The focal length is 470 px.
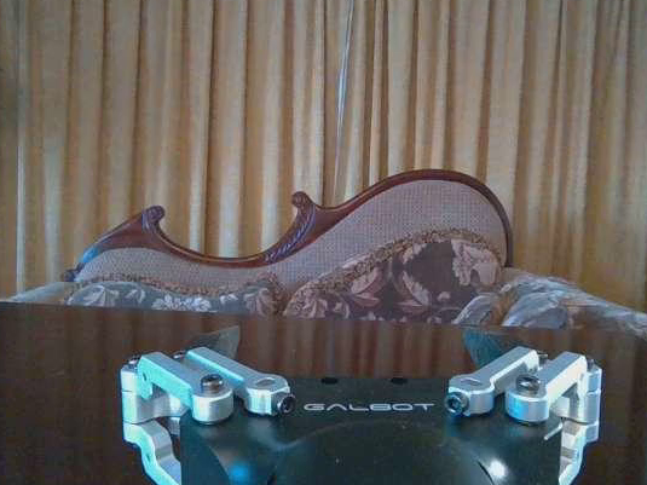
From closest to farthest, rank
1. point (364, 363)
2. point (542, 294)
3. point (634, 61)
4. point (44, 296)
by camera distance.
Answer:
point (364, 363)
point (542, 294)
point (44, 296)
point (634, 61)

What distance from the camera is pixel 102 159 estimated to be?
2.31 meters

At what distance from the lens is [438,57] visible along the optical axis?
7.427 feet

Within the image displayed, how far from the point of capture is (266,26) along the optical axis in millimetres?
2235

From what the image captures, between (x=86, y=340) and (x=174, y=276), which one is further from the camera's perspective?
(x=174, y=276)

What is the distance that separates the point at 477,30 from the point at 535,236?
1.05 meters

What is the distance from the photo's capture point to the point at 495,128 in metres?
2.28

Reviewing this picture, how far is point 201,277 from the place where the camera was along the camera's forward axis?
1738 mm

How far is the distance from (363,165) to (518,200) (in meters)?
0.79

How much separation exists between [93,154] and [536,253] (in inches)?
88.40

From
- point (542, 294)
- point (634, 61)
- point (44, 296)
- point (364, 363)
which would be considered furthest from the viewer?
point (634, 61)

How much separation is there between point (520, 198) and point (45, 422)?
232.1cm

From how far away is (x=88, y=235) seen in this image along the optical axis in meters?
2.35

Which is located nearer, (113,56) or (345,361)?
(345,361)

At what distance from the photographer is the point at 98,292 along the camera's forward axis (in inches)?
60.88

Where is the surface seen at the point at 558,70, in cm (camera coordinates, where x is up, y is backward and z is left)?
(83.9, -225.1, -114.5)

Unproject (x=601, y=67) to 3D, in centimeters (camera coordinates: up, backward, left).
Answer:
(85.7, -224.3, -135.7)

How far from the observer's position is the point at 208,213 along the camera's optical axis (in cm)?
233.2

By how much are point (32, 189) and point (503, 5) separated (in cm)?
247.3

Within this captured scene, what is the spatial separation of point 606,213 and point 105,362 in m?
2.48

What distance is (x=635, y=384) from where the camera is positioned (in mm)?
441

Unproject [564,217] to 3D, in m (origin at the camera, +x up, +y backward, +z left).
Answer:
(0.127, -2.315, -1.193)

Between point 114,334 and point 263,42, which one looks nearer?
point 114,334
